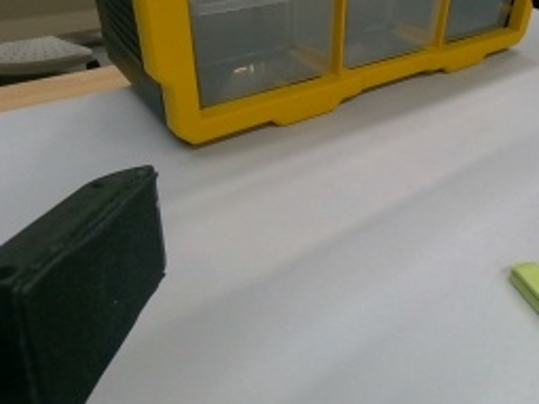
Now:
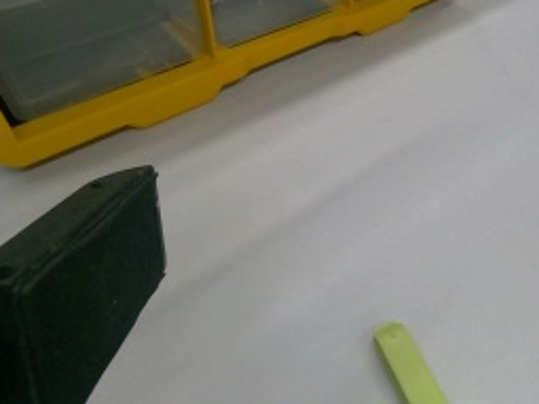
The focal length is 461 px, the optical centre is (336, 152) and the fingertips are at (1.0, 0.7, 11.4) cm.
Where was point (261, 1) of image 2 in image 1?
[359, 43]
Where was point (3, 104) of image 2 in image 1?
[199, 89]
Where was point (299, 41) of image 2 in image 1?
[400, 70]
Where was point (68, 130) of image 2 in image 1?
[235, 117]
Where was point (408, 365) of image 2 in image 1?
out of view
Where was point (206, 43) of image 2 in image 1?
[334, 62]
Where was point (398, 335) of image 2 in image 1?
[534, 269]
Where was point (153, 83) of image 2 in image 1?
[292, 90]
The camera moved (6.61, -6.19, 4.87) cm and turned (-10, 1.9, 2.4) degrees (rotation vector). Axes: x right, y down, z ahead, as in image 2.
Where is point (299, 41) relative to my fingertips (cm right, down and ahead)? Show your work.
Same point in image 1: (400, 70)
Lens distortion: small
Without the rotation = (400, 70) rotated by (10, -1.9, -2.4) degrees = (382, -19)
Shift in x = 382 - 299 = 83 px
Pixels from centre = 382 - 336 = 46 px
Depth = (focal length · move right - pixels from centre · move ahead) / shift = (461 · 6.61 - 46 · 4.87) / 83 = (3047.21 - 224.02) / 83 = 2823.19 / 83 = 34.0 cm
Right of the camera = (x - centre x) · depth / focal length = (299 - 336) · 34.0 / 461 = -2.7 cm
Down from the camera = (y - centre y) · depth / focal length = (41 - 152) · 34.0 / 461 = -8.2 cm
Offset = (right, down, depth) - fingertips = (-2.7, -8.2, 34.0) - (1.0, 0.7, 11.4) = (-3.7, -8.9, 22.6) cm
Between the fingers? no
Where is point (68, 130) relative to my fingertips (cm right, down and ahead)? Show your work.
Same point in image 1: (235, 117)
Lens distortion: small
Without the rotation = (235, 117) rotated by (10, -1.9, -2.4) degrees = (213, 38)
Shift in x = 213 - 68 = 145 px
Pixels from centre = 213 - 336 = -123 px
Depth = (focal length · move right - pixels from centre · move ahead) / shift = (461 · 6.61 - (-123) · 4.87) / 145 = (3047.21 - (-599.01)) / 145 = 3646.22 / 145 = 25.1 cm
Right of the camera ≈ -14.7 cm
Down from the camera ≈ -1.3 cm
Offset = (right, down, depth) - fingertips = (-14.7, -1.3, 25.1) - (1.0, 0.7, 11.4) = (-15.7, -2.0, 13.7) cm
Between the fingers? no
